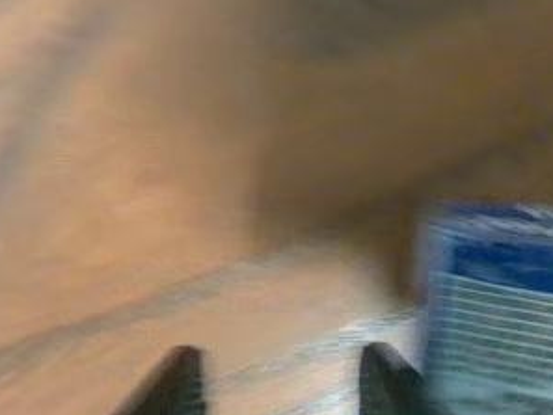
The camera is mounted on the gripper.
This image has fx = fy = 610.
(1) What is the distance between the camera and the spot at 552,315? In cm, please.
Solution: 7.7 centimetres
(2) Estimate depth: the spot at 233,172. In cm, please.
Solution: 11.6 centimetres
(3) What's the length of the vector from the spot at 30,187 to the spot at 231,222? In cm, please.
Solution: 5.0 centimetres
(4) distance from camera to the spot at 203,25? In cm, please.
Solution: 11.2 centimetres
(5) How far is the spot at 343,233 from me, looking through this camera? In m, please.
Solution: 0.111 metres
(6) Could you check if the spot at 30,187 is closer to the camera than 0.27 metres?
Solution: yes
